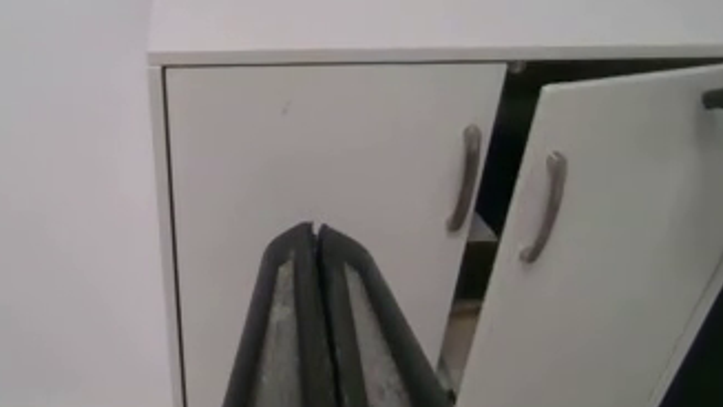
Query: how far away is the cabinet seen at (438, 7) from the camera in this shot
Roughly is fine.
Result: 53 centimeters.
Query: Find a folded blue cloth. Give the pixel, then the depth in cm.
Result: No folded blue cloth in this image.
